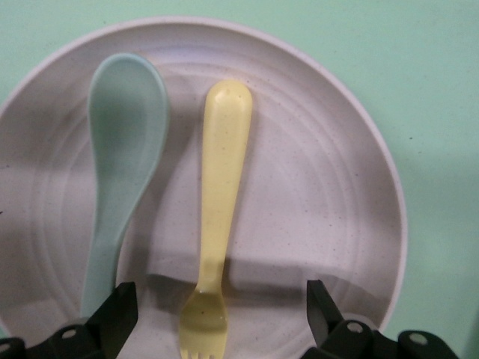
Gripper shoves the spoon at (129, 108) sideways, camera view: which way does it go, left or right?
left

Drag the spoon at (129, 108) horizontally toward the nearest side edge of the frame. Which of its sides is at the front, left or right?
left

Which image direction, left or right, takes a centred tool toward the plate at (319, 215)?
right

